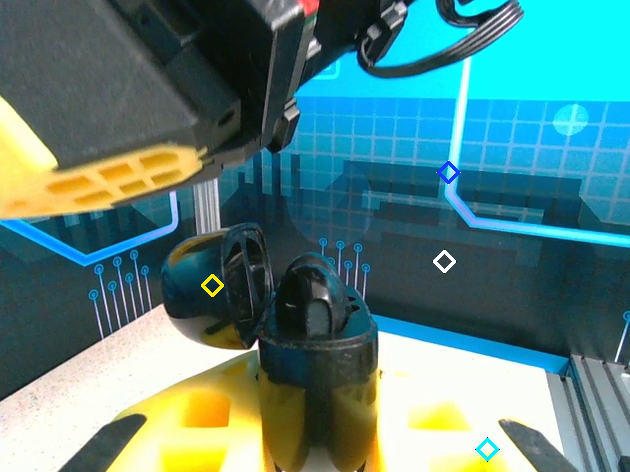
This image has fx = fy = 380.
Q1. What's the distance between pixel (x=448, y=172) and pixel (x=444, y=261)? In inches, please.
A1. 6.2

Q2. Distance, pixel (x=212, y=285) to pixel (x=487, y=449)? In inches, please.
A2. 1.9

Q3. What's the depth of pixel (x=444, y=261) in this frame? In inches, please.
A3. 26.9

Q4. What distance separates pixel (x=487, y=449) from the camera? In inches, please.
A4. 2.1

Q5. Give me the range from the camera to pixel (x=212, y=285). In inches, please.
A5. 2.5

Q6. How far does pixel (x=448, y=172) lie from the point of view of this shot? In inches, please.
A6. 25.1

